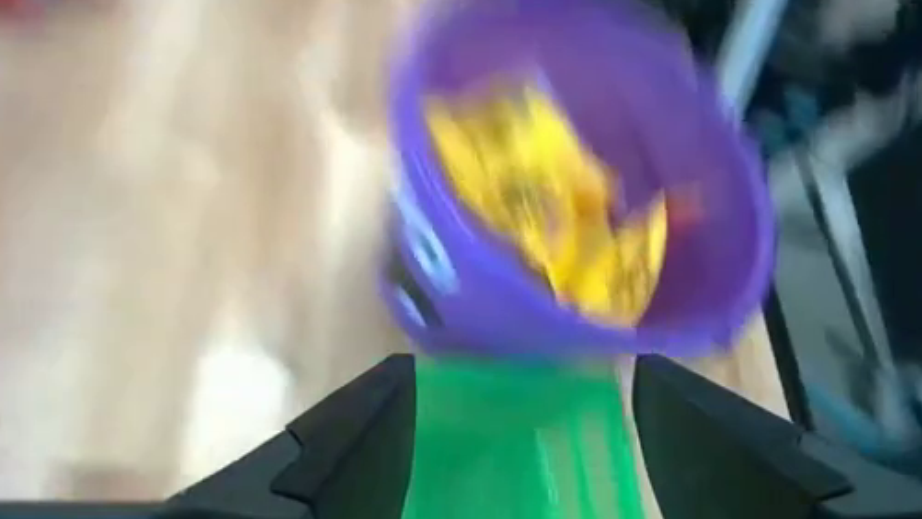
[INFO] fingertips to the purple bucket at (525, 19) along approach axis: 18.1 centimeters.
